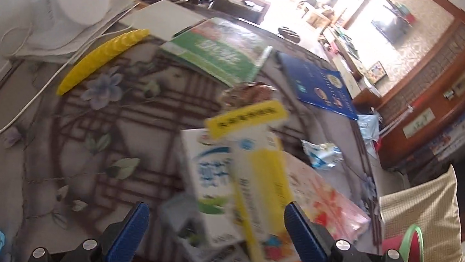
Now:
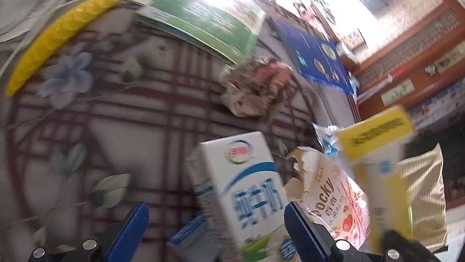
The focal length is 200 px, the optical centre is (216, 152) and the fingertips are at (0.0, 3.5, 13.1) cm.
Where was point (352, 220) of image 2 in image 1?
[327, 218]
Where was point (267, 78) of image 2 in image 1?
[251, 96]
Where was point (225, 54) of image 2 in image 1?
[226, 81]
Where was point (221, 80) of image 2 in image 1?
[219, 101]
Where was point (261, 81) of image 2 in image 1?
[247, 99]
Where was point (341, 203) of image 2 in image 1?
[309, 198]
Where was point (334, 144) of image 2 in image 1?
[322, 158]
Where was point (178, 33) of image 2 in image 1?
[190, 65]
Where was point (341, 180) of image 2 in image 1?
[310, 177]
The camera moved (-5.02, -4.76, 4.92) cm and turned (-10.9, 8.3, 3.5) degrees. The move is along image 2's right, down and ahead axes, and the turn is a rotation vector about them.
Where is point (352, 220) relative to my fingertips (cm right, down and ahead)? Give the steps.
Match in image 1: (327, 218)
Lens distortion: too large to triangulate
Estimated depth ≈ 17.7 cm
Right of the camera ≈ 15.3 cm
Down from the camera ≈ 7.6 cm
Offset = (right, down, depth) - fingertips = (15.3, 7.6, 17.7) - (0.0, 3.5, 13.1) = (15.3, 4.1, 4.6) cm
Between the fingers? no
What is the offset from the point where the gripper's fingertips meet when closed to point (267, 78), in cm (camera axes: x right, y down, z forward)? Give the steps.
Match in image 1: (251, 96)
Lens distortion: small
Corrected for the turn = (251, 96) rotated by (10.9, -8.3, -3.5) degrees = (218, 52)
Parallax in x = 218 - 267 = -49 px
Pixels from centre = 218 - 216 = 2 px
Depth = (focal length × move right - pixels from centre × move ahead) / parallax = (200 × (-5.02) - 2 × 4.92) / (-49) = (-1004 - 9.84) / (-49) = -1013.84 / (-49) = 20.7 cm
Right of the camera ≈ 5.7 cm
Down from the camera ≈ -8.2 cm
Offset = (right, down, depth) - fingertips = (5.7, -8.2, 20.7) - (0.0, 3.5, 13.1) = (5.7, -11.7, 7.6) cm
Between the fingers? no
